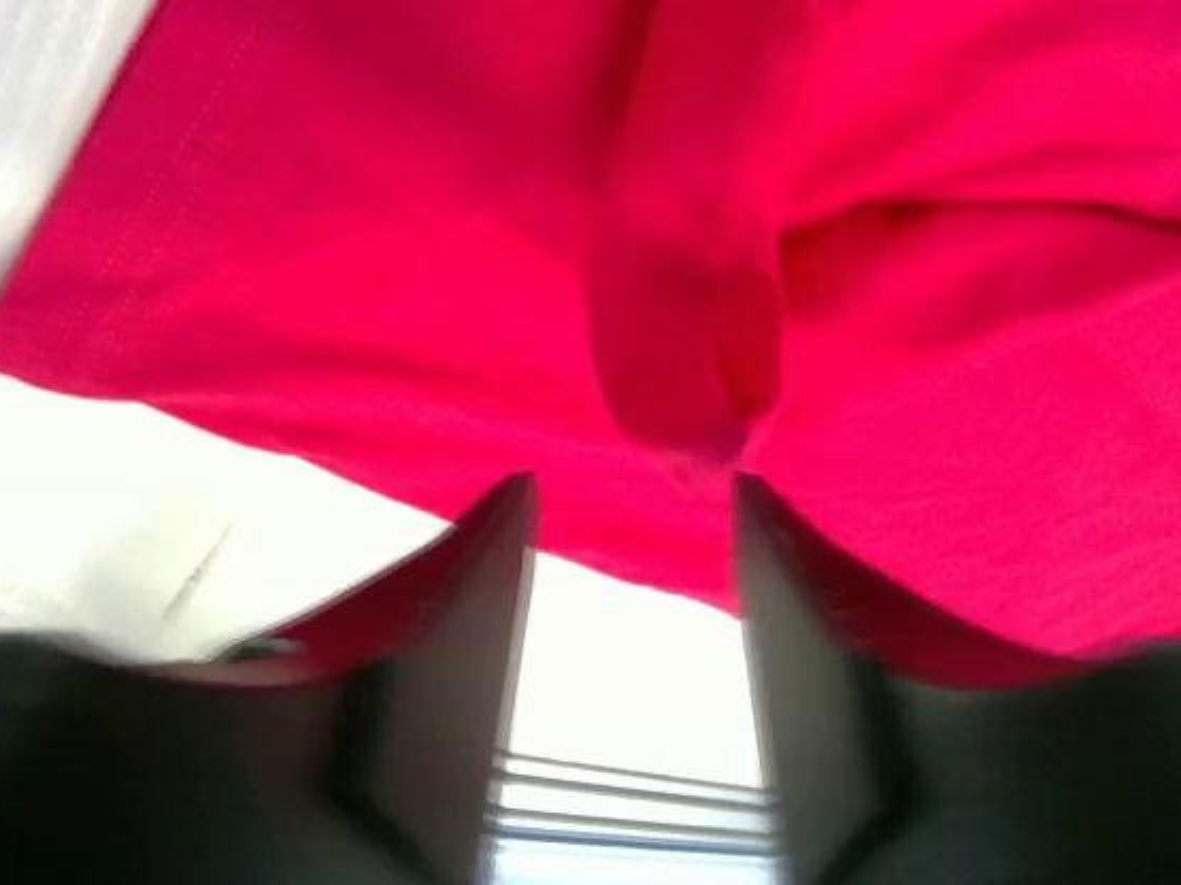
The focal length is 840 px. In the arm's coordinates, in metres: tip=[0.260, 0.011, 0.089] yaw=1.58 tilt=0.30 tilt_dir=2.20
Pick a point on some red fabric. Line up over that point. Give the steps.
Red fabric: at (888, 184)
Where the gripper would land: (594, 368)
Error right in the image ≈ 0.086 m
Error up in the image ≈ 0.011 m
Image right, in the arm's axes = (cos(yaw), sin(yaw)) = (cos(1.58), sin(1.58)) = (-0.009, 1.000)
Image up, in the arm's axes = (-sin(yaw), cos(yaw)) = (-1.000, -0.009)
Move = error right * image right + error up * image up = 0.086 * (-0.009, 1.000) + 0.011 * (-1.000, -0.009) = (-0.012, 0.086) m
Target = tip + move = (0.260, 0.011) + (-0.012, 0.086) = (0.248, 0.097) m
Length of the move = sqrt((-0.012)^2 + 0.086^2) = 0.087 m
Lined up to begin with (within 0.02 m)? 0.087 >= 0.02, so no
